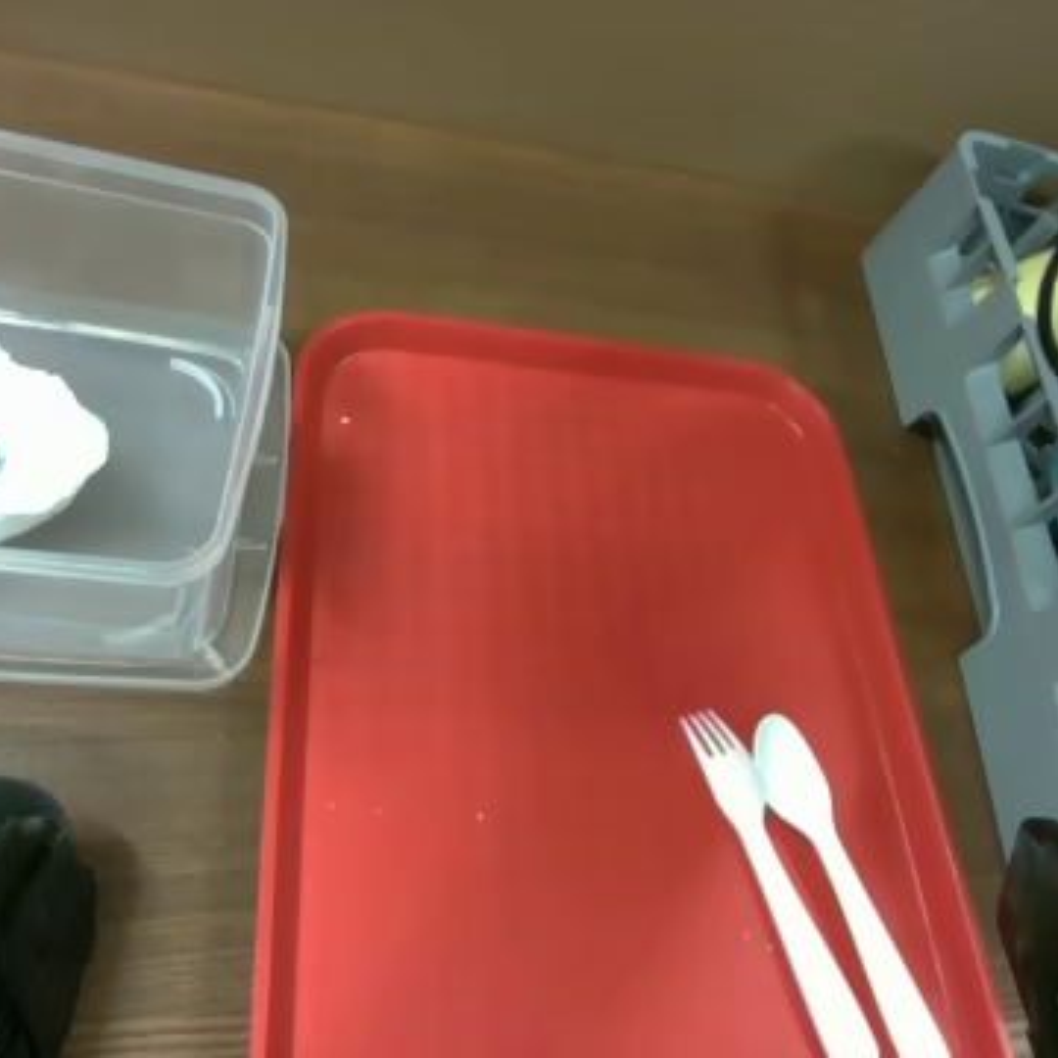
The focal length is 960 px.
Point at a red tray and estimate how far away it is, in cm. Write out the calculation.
Location: (583, 553)
Endpoints: (277, 686), (906, 686)
Size in pixels = 906 - 277 = 629 px
Real size ≈ 29.6 cm
Distance from the camera = focal length · real size / size in pixels = 960 · 29.6 / 629 = 45.2 cm
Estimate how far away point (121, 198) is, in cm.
39.4
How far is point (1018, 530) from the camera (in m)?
0.479
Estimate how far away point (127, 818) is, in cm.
35.1
